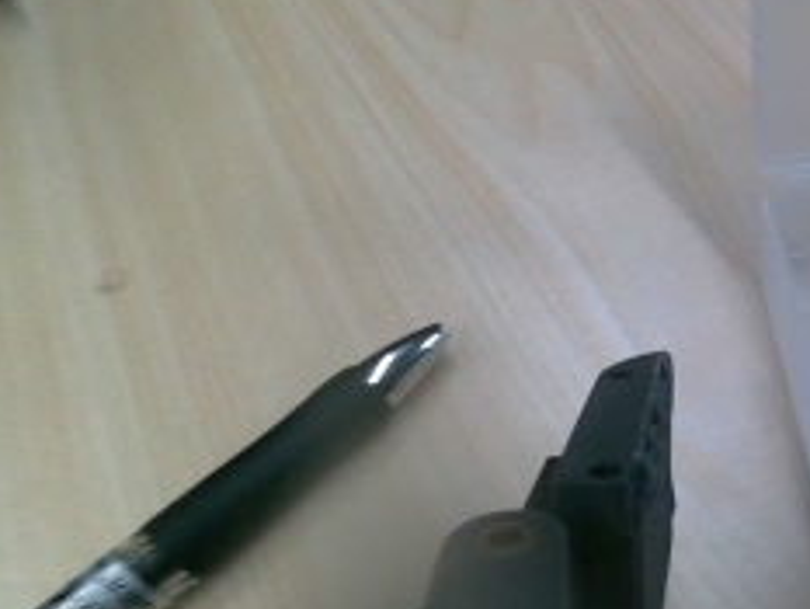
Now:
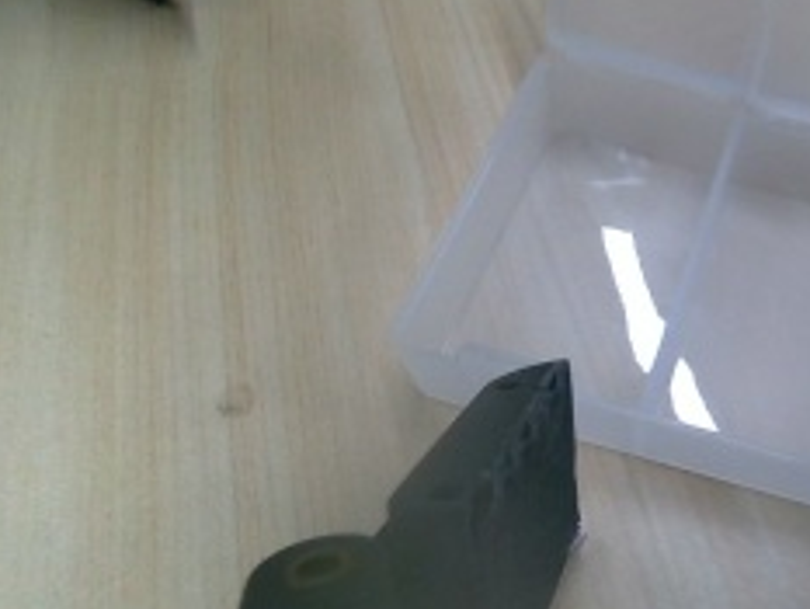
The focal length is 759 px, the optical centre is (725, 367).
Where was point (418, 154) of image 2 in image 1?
[250, 74]
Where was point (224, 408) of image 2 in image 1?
[104, 291]
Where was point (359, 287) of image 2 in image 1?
[212, 181]
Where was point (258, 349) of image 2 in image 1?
[128, 242]
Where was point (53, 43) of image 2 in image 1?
out of view
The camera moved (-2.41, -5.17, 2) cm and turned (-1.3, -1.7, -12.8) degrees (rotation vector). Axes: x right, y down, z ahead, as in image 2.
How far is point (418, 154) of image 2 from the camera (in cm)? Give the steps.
In image 1: (250, 74)
Lens distortion: small
With the camera's turn undone = (250, 74) rotated by (1.3, 1.7, 12.8) degrees = (353, -36)
Disparity in y = -36 - 154 = -190 px
Pixels from centre = -36 - 367 = -403 px
Depth = (focal length · move down - pixels from centre · move ahead) / disparity = (759 · (-5.17) - (-403) · 2) / (-190) = (-3924.03 - (-806)) / (-190) = -3118.03 / (-190) = 16.4 cm
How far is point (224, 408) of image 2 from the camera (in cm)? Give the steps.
In image 1: (104, 291)
Lens distortion: small
With the camera's turn undone = (104, 291) rotated by (1.3, 1.7, 12.8) degrees = (171, 145)
Disparity in y = 145 - 408 = -263 px
Pixels from centre = 145 - 367 = -222 px
Depth = (focal length · move down - pixels from centre · move ahead) / disparity = (759 · (-5.17) - (-222) · 2) / (-263) = (-3924.03 - (-444)) / (-263) = -3480.03 / (-263) = 13.2 cm
